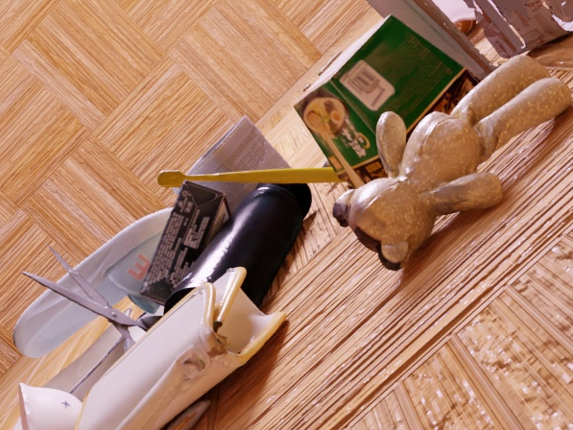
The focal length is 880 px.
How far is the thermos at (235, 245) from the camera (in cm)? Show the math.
Edges: (264, 184), (165, 311)
True size parallel to the image plane ≈ 14.7 cm
Size in pixels = √((264 − 165)² + (311 − 184)²) = 161 px
Depth = focal length × true size ÷ size in pixels = 880 × 14.7 ÷ 161 = 80.3 cm
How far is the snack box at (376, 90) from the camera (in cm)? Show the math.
Edges: (330, 165), (445, 53)
True size parallel to the image plane ≈ 12.7 cm
Size in pixels = √((445 − 330)² + (165 − 53)²) = 161 px
Depth = focal length × true size ÷ size in pixels = 880 × 12.7 ÷ 161 = 69.4 cm
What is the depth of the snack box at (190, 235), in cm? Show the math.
Edges: (210, 188), (162, 305)
True size parallel to the image plane ≈ 12.1 cm
Size in pixels = √((210 − 162)² + (305 − 188)²) = 126 px
Depth = focal length × true size ÷ size in pixels = 880 × 12.1 ÷ 126 = 84.5 cm
